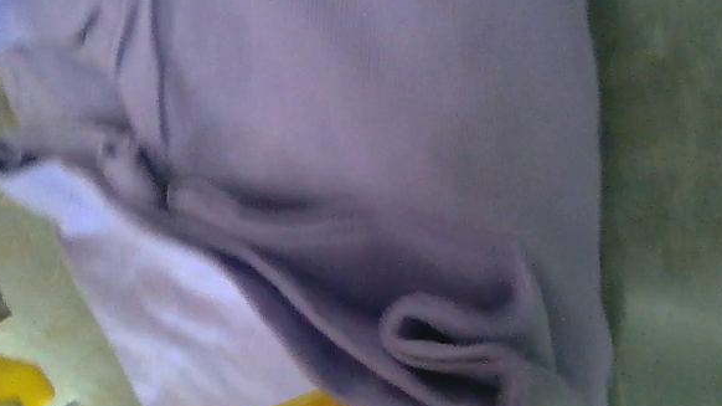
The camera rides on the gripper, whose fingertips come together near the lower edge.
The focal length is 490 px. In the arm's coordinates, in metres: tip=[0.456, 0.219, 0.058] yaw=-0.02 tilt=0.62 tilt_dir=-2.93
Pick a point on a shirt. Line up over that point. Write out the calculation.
Shirt: at (458, 351)
Where the gripper would land: (447, 302)
Offset right in the image ~ 0.015 m
Offset up in the image ~ 0.018 m (as if seen from straight overhead; perspective puts the point's pixel below the landing spot)
Image right, in the arm's axes = (cos(yaw), sin(yaw)) = (cos(-0.02), sin(-0.02)) = (1.000, -0.020)
Image up, in the arm's axes = (-sin(yaw), cos(yaw)) = (0.020, 1.000)
Move = offset right * image right + offset up * image up = 0.015 * (1.000, -0.020) + 0.018 * (0.020, 1.000) = (0.015, 0.018) m
New position = tip + move = (0.456, 0.219) + (0.015, 0.018) = (0.471, 0.237) m
Length of the move = sqrt(0.015**2 + 0.018**2) = 0.023 m
Already lined up (within 0.02 m)? 0.023 >= 0.02, so no
